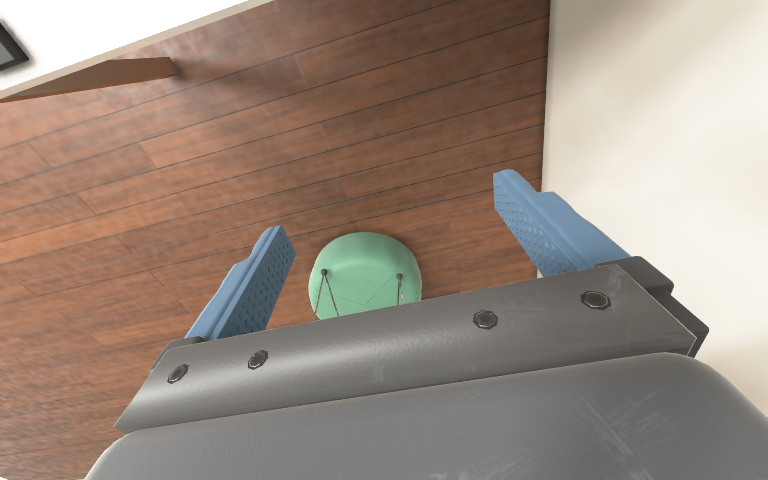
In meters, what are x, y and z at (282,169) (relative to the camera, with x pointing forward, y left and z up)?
(1.159, 0.410, 0.285)

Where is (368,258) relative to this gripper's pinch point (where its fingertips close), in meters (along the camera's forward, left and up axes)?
(1.022, 0.065, -0.088)

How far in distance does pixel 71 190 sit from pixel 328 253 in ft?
3.61

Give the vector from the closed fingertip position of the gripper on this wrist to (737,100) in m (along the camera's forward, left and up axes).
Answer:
(0.303, -0.559, 0.209)

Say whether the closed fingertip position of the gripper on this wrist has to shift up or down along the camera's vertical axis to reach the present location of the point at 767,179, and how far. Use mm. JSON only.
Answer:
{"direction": "up", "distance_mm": 80}

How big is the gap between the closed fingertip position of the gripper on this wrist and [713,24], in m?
0.70

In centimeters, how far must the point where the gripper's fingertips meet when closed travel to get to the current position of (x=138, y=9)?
37.2

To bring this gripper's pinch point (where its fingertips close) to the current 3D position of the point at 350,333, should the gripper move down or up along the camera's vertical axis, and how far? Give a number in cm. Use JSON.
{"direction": "down", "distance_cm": 3.3}

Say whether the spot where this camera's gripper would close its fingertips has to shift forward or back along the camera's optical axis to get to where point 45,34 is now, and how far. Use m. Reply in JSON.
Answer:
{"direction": "forward", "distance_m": 0.157}

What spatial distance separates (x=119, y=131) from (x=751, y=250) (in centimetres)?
176.0

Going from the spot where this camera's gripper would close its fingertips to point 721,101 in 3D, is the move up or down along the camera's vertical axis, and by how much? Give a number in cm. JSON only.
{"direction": "up", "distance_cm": 21.8}

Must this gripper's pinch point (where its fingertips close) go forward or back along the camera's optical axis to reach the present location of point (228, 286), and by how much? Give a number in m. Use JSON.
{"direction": "back", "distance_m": 0.036}

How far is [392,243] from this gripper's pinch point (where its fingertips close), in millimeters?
1130

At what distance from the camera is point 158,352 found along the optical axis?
1824 mm

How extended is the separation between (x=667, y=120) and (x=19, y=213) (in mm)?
2279

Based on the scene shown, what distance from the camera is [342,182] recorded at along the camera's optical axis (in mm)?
1193

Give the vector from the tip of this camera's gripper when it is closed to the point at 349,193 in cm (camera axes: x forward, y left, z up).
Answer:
(106.9, 14.8, 18.5)

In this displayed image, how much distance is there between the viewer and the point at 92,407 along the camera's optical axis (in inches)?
86.59

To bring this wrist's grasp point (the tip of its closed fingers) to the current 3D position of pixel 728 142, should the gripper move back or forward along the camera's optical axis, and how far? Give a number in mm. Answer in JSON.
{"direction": "forward", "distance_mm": 329}

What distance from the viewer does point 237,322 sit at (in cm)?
10.4
